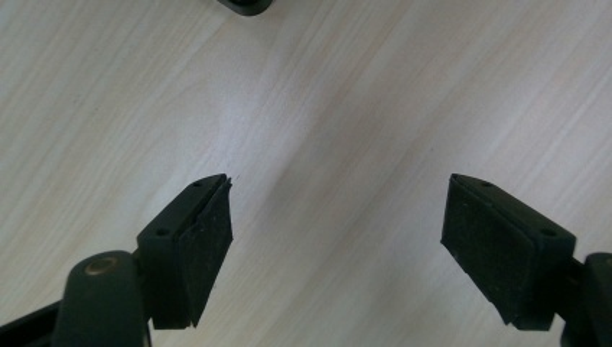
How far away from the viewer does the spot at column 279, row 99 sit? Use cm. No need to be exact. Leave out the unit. 16
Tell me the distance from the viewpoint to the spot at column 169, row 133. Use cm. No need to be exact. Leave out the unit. 16
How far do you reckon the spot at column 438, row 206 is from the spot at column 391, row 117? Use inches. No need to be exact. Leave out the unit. 2
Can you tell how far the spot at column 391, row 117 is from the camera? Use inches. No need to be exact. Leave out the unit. 7
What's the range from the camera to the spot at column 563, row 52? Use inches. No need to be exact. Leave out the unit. 6
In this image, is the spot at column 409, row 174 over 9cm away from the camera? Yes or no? Yes.
